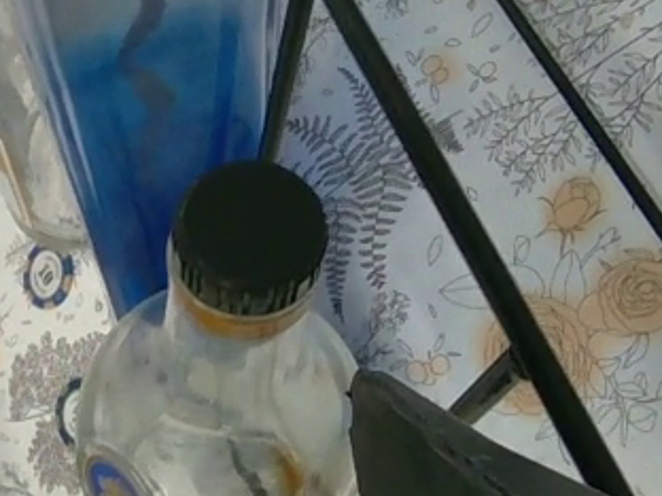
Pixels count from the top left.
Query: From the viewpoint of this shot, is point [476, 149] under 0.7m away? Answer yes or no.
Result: yes
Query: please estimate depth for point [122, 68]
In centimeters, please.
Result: 21cm
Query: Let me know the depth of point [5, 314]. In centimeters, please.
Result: 52cm
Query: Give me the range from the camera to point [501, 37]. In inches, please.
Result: 15in
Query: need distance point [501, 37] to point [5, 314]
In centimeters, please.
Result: 32cm
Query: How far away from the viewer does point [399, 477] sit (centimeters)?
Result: 12cm
